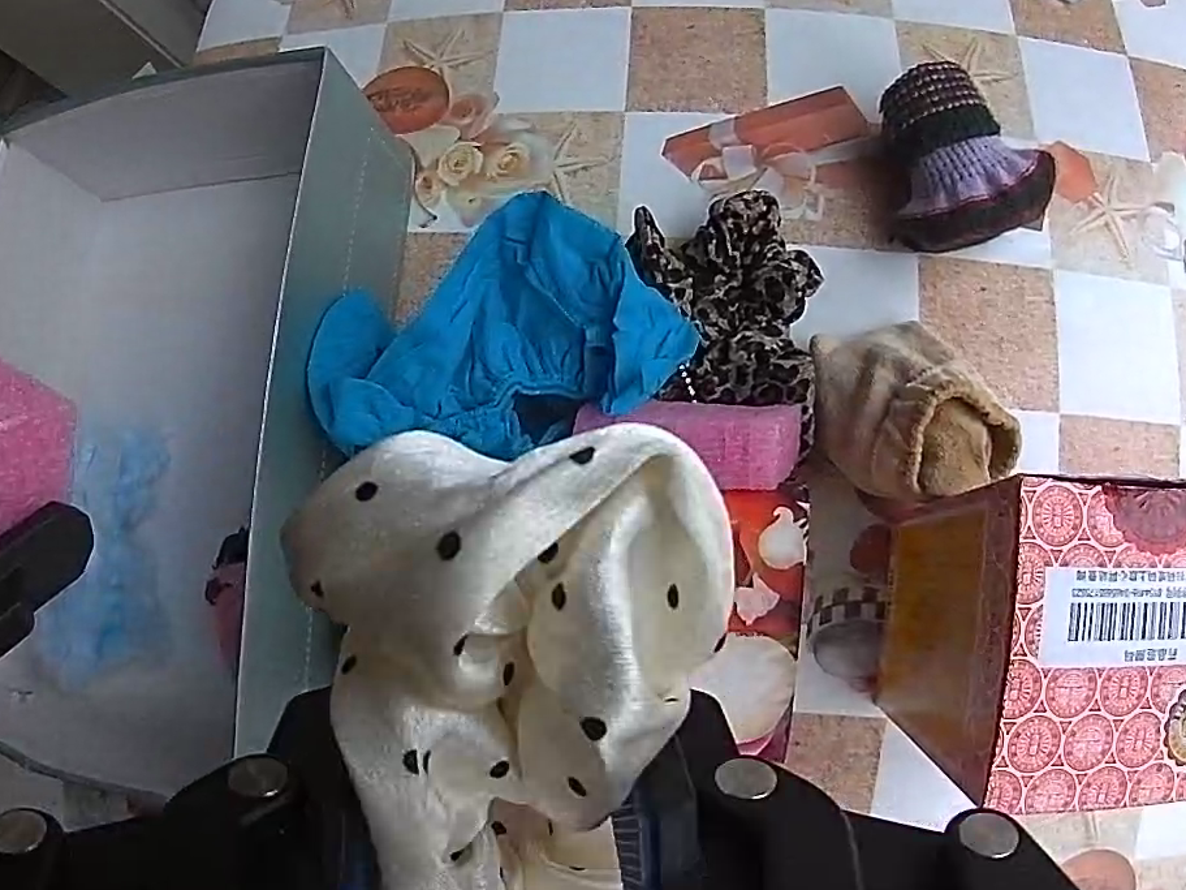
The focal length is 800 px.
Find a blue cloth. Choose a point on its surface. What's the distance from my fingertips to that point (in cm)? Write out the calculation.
Where the fingertips would meet: pixel (510, 640), depth ≈ 12.9 cm
Blue cloth: pixel (496, 321), depth ≈ 27.9 cm
Ahead = object depth - fingertip depth = 27.9 - 12.9 = 15.0 cm
Right of the fingertips ≈ -0.4 cm
Down from the fingertips ≈ -7.1 cm
Total distance = √(ahead² + right² + down²) = √(15.0² + (-0.4)² + (-7.1)²) = 16.6 cm
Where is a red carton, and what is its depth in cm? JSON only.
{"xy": [1131, 648], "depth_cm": 13.2}
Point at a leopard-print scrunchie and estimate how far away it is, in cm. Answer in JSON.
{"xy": [738, 299], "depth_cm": 30.3}
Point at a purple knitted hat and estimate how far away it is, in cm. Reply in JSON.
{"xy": [949, 160], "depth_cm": 26.6}
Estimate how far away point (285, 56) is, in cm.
28.8
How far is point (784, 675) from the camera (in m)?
0.23
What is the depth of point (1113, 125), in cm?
28.4
